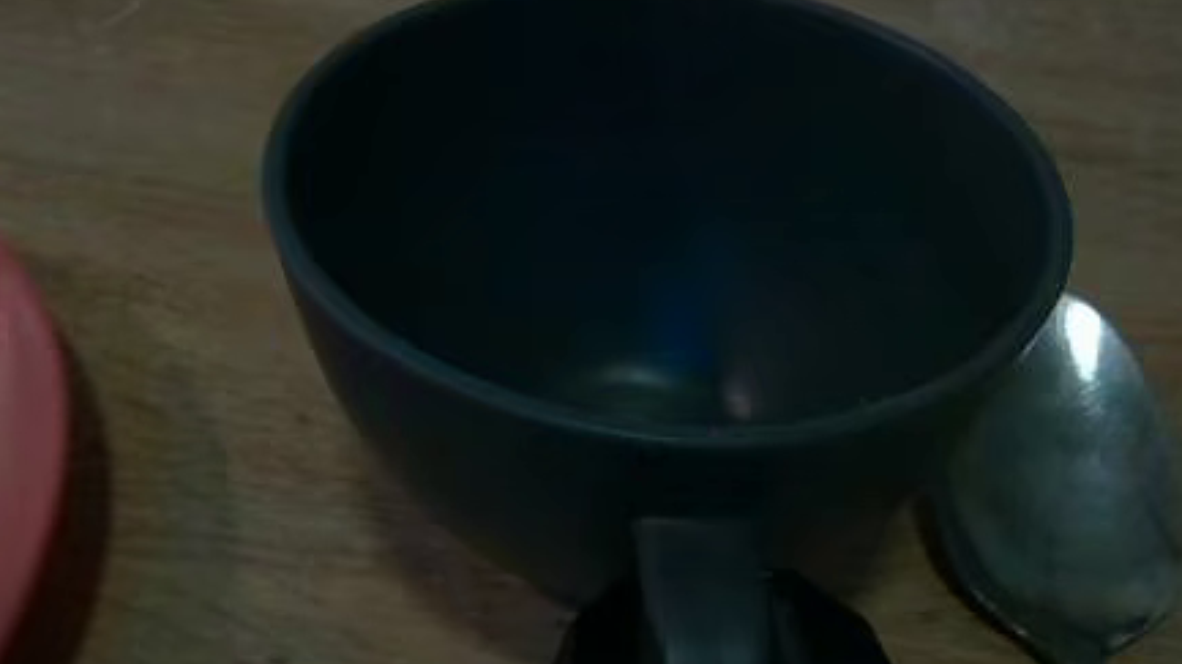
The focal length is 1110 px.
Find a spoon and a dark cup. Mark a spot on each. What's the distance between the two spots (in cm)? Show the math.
Spoon: at (1057, 495), depth ≈ 17.7 cm
Dark cup: at (664, 260), depth ≈ 17.7 cm
Offset in the image plane ≈ 7.3 cm
Depth offset = 17.7 − 17.7 = 0.0 cm
Distance = √(offset in the image plane² + depth offset²) = √(7.3² + 0.0²) = 7.3 cm
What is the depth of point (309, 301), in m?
0.110
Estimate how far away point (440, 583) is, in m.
0.172
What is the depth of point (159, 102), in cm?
26.4
